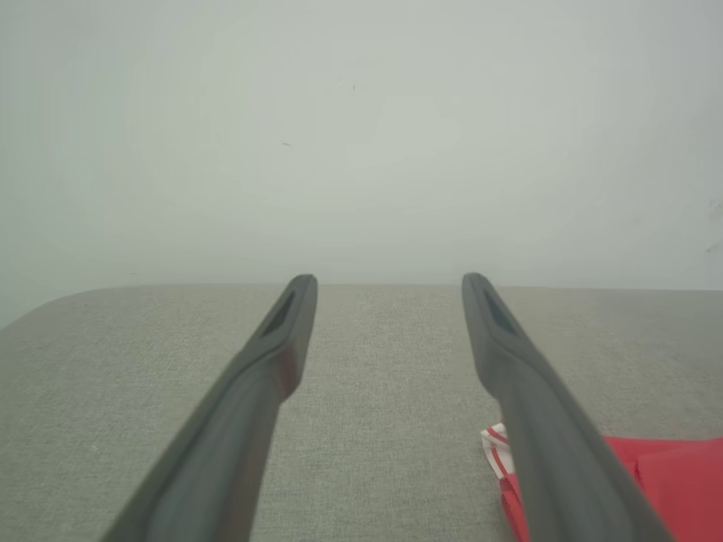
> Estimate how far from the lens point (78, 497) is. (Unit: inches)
9.4 in.
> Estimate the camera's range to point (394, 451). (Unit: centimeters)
26.4 cm or so.
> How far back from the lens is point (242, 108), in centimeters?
I'd estimate 56.2 cm.
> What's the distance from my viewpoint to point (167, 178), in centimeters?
It's roughly 60.5 cm from the lens.
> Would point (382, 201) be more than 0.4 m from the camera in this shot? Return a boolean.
true
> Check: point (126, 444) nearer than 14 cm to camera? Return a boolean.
false
